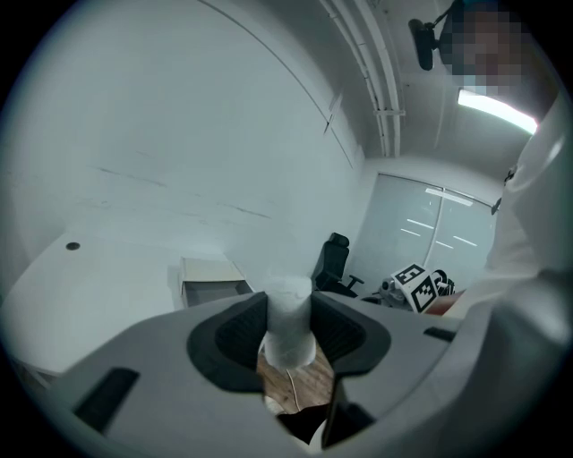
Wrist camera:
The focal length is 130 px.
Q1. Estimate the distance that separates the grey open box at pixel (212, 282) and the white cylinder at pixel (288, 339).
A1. 40.8 centimeters

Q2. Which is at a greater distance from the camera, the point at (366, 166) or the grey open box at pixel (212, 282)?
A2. the point at (366, 166)

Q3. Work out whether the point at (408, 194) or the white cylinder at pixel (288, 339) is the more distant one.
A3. the point at (408, 194)

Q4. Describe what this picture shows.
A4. A fisheye view of a white room shows a gripper in the foreground with a white cylindrical object between its black jaws, a white table with an open box on the left, and a person at the right.

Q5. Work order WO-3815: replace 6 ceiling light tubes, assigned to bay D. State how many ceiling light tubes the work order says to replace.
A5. The work order says to replace 6 ceiling light tubes.

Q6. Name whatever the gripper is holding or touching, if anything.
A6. A white cylindrical object

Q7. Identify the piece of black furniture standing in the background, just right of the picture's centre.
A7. It is a black office chair.

